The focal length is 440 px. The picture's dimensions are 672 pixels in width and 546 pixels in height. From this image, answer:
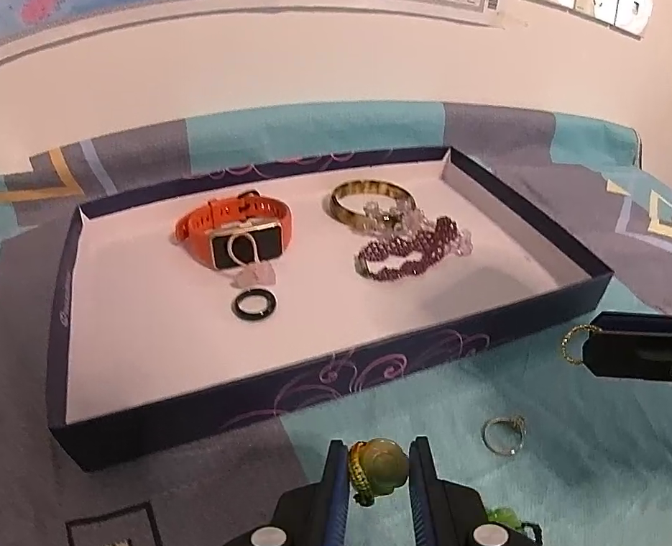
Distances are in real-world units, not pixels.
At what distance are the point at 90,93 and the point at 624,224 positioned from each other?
0.484 meters

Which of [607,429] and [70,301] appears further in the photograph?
[70,301]

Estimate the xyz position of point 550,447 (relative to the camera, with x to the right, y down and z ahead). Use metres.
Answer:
(0.095, 0.075, 0.168)

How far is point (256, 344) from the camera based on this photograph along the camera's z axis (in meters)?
0.210

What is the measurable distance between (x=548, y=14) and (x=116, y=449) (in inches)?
22.27

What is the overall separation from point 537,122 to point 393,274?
35.6cm

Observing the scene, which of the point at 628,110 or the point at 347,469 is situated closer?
the point at 347,469

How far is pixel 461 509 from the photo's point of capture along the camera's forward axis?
0.261ft

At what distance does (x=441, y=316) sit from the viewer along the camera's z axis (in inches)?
9.14

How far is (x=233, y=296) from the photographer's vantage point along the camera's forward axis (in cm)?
23.7

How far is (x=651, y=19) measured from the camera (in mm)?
446

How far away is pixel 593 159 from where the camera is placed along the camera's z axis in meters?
0.528

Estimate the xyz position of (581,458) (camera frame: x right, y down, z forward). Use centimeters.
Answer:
(10.9, 8.0, 16.2)

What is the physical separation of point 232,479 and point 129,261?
0.540 feet

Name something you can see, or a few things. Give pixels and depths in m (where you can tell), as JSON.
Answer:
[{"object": "bangle", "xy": [369, 197]}, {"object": "silver ring", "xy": [503, 434]}, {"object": "orange watch", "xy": [236, 229], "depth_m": 0.245}, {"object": "tray", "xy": [315, 380], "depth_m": 0.171}, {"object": "green bead pendant", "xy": [381, 465], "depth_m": 0.110}, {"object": "purple bead bracelet", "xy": [408, 251]}]

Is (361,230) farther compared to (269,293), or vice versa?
(361,230)

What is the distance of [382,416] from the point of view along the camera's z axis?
0.181m

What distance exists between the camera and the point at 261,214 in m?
0.299
